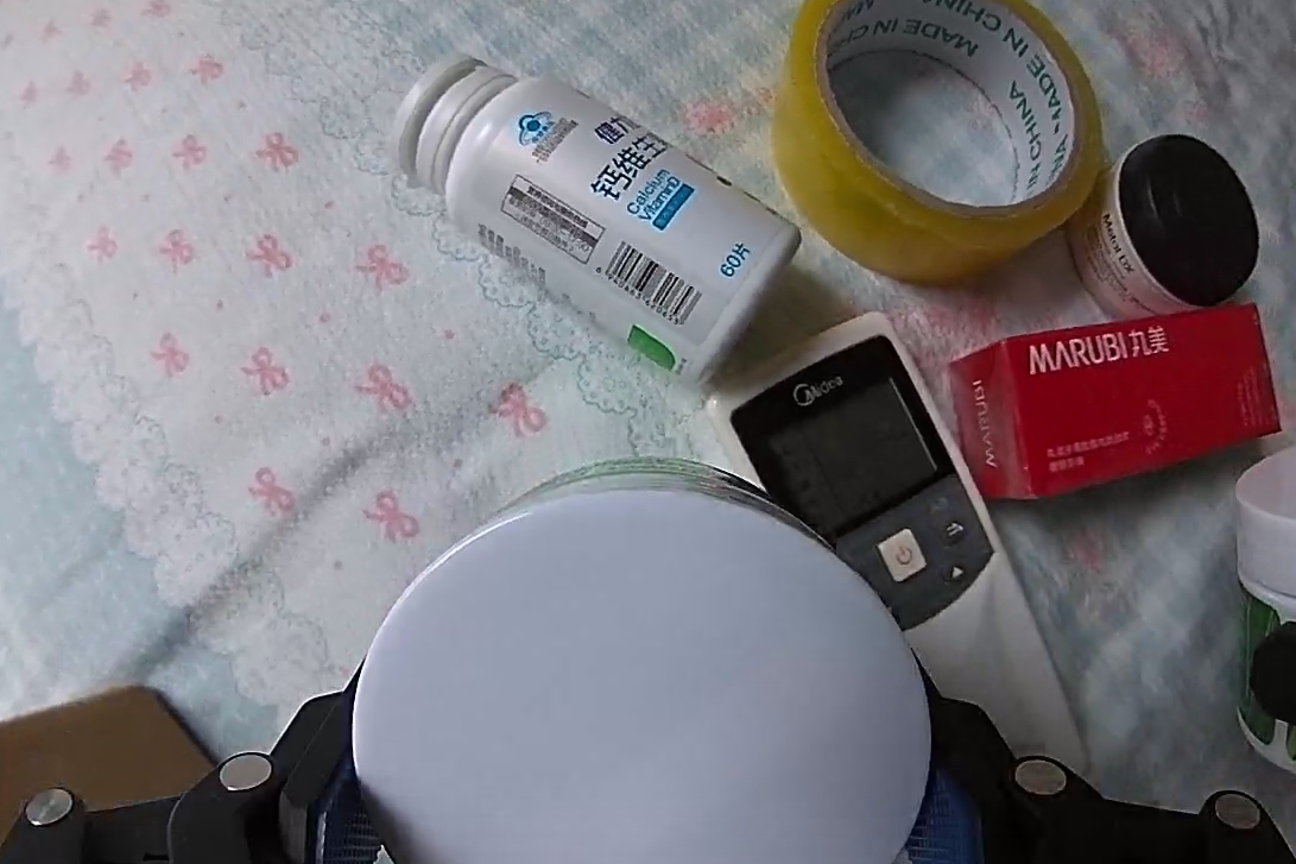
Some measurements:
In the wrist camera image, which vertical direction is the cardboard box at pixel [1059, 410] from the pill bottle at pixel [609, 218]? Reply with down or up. down
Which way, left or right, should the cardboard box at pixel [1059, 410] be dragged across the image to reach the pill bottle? left
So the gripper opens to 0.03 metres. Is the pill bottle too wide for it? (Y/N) Y
